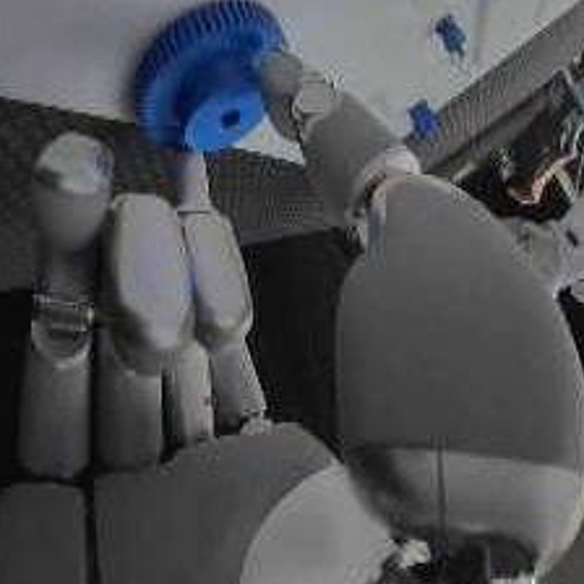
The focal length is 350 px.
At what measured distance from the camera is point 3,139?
0.325 feet

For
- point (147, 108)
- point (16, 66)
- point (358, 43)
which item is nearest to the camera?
point (16, 66)

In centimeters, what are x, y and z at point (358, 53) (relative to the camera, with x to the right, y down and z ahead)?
(3.6, -10.0, 16.5)

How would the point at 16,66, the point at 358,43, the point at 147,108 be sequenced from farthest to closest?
the point at 358,43
the point at 147,108
the point at 16,66

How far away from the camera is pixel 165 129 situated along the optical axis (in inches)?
4.57

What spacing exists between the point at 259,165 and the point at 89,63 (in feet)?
0.524

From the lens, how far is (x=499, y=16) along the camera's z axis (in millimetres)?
185

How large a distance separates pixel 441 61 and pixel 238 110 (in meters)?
0.192

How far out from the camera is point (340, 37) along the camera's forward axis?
5.74 inches

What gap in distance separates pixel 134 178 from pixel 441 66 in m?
0.230

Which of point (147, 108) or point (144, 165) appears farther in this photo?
point (144, 165)

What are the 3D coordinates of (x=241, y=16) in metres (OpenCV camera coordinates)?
(-0.016, -0.069, 0.096)

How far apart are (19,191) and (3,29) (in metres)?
0.082

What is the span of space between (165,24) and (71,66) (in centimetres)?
3.2

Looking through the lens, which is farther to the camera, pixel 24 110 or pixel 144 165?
pixel 144 165

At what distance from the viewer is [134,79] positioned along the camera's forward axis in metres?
0.106

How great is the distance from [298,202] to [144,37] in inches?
11.74

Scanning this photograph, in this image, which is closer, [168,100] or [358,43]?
[168,100]

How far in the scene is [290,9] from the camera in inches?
4.49

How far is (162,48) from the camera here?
0.093 metres

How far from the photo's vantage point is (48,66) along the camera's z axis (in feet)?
0.266

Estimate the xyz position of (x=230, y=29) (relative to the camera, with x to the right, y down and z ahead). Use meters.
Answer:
(-0.019, -0.064, 0.094)

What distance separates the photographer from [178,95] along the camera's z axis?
0.106 meters
